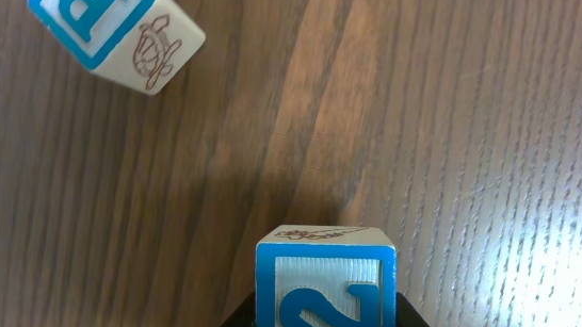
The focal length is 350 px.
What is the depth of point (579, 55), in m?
0.111
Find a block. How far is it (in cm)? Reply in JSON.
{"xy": [325, 265], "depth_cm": 7.2}
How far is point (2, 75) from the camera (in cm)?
13.4
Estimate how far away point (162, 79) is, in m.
0.121
